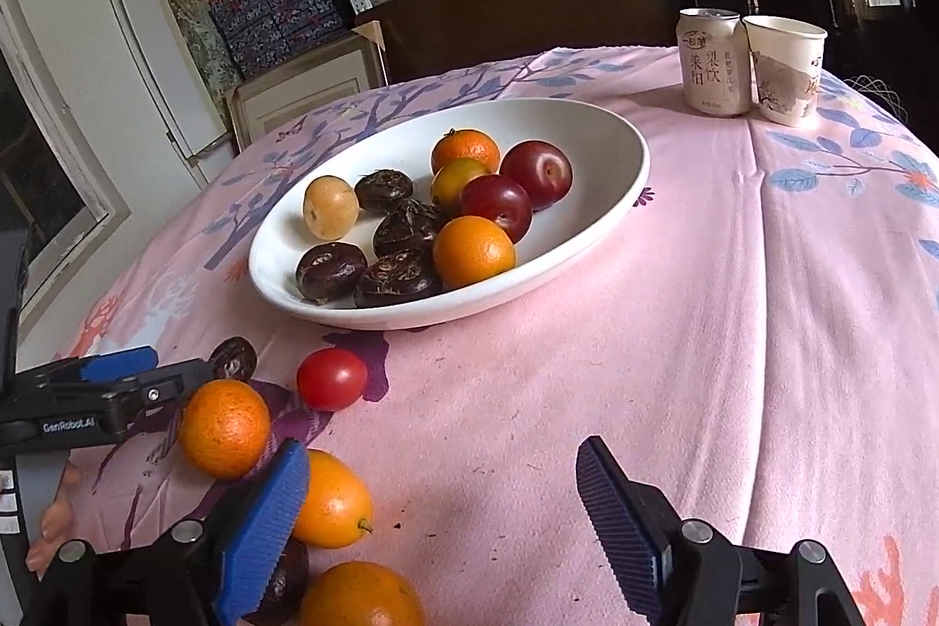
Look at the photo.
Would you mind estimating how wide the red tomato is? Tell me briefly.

Approximately 3.3 centimeters.

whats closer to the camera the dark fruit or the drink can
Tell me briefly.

the dark fruit

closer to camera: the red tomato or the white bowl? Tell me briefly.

The red tomato, I think.

